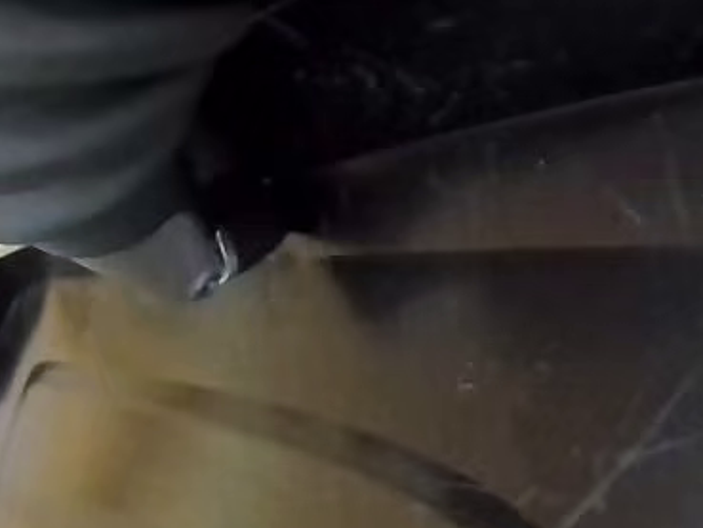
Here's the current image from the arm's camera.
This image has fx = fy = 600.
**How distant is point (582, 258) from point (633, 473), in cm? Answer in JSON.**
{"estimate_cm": 3.6}

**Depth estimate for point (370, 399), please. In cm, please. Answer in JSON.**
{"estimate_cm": 12.6}

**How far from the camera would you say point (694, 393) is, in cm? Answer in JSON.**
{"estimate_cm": 9.1}

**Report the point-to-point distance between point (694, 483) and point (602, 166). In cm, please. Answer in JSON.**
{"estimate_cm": 5.3}

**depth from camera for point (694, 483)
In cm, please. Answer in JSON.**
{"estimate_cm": 8.7}

